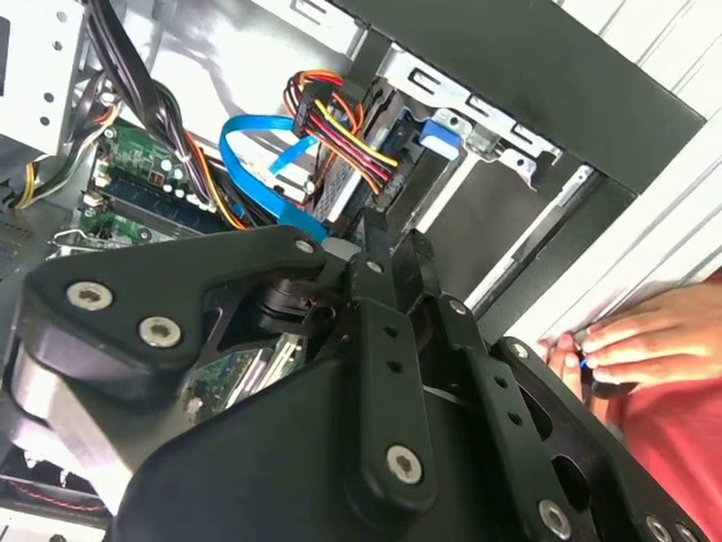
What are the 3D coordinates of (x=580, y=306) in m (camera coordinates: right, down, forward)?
(0.227, 0.040, 0.457)

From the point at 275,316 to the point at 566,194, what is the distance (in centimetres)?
14.6

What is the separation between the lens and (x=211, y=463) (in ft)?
0.198

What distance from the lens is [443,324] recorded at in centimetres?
11.8

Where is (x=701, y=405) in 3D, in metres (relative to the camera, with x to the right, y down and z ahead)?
(0.452, 0.183, 0.584)

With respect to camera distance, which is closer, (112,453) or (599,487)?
(112,453)

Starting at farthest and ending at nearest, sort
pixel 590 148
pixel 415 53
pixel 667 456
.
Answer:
pixel 667 456, pixel 590 148, pixel 415 53

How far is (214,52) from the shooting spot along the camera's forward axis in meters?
0.310

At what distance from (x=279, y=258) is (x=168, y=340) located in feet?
0.138

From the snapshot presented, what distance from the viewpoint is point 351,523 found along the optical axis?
0.061 metres

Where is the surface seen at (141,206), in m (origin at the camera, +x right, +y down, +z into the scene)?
(-0.161, -0.046, 0.329)

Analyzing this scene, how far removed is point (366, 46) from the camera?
0.515 feet

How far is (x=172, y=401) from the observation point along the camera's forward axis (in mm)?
72

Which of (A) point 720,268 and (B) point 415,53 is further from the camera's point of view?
(A) point 720,268

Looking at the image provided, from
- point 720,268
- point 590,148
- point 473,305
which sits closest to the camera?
point 590,148

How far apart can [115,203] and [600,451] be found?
1.145 ft

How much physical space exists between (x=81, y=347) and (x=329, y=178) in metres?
0.215

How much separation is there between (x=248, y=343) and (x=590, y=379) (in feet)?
1.479

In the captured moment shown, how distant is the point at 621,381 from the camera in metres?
0.429

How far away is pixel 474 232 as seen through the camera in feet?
0.937

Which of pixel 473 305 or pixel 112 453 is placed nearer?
pixel 112 453

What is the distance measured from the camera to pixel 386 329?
95 millimetres

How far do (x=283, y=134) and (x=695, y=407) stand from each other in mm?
631
